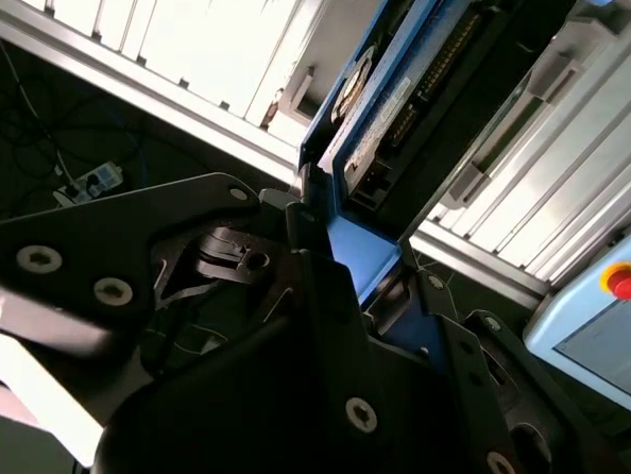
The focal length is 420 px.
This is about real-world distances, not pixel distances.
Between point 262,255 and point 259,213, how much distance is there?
0.013m

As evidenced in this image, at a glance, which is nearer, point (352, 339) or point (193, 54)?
point (352, 339)

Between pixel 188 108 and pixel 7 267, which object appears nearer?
pixel 7 267

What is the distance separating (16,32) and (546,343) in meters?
0.606

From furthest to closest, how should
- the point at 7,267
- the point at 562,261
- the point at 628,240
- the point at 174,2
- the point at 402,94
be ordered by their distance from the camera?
1. the point at 562,261
2. the point at 628,240
3. the point at 174,2
4. the point at 402,94
5. the point at 7,267

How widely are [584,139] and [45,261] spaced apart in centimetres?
45.4

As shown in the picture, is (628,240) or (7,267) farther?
(628,240)

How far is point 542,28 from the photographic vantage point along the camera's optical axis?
10.5cm

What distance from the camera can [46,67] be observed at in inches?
45.27

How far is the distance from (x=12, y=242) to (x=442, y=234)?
0.424 metres

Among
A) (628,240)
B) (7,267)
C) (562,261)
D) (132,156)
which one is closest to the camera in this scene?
(7,267)

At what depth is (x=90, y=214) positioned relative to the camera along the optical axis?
0.079 m

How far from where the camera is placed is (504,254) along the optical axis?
45.9cm

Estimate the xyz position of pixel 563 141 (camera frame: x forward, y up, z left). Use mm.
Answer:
(396, 90, -234)

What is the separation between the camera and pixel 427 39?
4.91 inches

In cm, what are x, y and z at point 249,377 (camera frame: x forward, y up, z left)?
(7.1, -2.4, 1.1)

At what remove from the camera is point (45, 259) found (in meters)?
0.067

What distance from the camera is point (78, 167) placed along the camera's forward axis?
50.73 inches

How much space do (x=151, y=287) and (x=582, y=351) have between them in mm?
544

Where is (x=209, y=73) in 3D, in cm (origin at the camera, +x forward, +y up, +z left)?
(36.8, 14.4, 9.3)

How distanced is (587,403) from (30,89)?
7.694ft

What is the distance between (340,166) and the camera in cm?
15.7

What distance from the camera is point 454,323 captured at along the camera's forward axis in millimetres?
104
